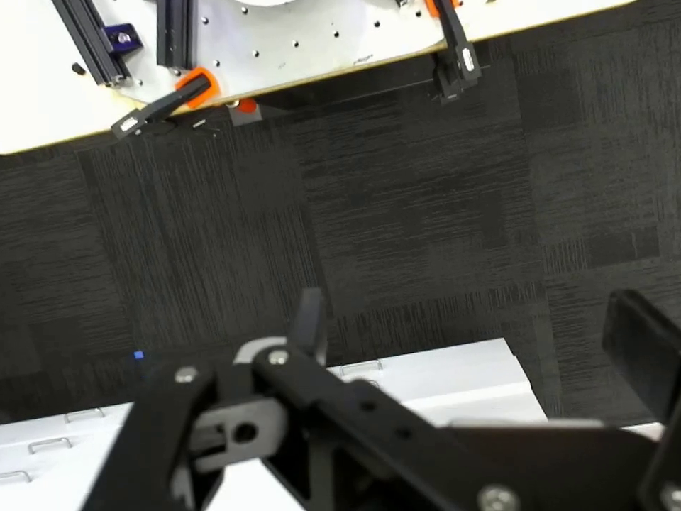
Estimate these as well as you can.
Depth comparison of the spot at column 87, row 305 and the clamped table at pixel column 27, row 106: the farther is the spot at column 87, row 305.
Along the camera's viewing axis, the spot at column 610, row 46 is 4 feet out.
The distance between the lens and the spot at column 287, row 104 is 5 feet.
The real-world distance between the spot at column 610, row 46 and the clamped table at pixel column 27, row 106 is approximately 5 feet.
